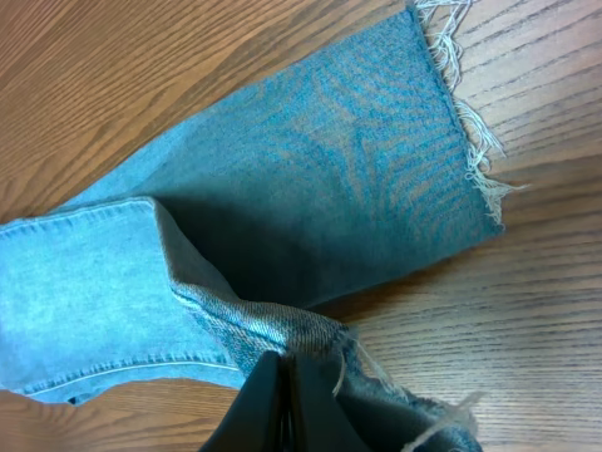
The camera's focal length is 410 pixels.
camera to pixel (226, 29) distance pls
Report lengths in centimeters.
About 26.3 centimetres from the camera.
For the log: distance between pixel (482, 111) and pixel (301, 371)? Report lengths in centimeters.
Straight line: 18.1 centimetres.
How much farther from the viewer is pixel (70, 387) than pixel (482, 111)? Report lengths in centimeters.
Pixel (70, 387) is farther by 22.8 centimetres.
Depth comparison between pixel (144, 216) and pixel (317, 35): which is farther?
Pixel (144, 216) sits farther back.
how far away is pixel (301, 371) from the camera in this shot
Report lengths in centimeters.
Estimated at 8.0 centimetres.
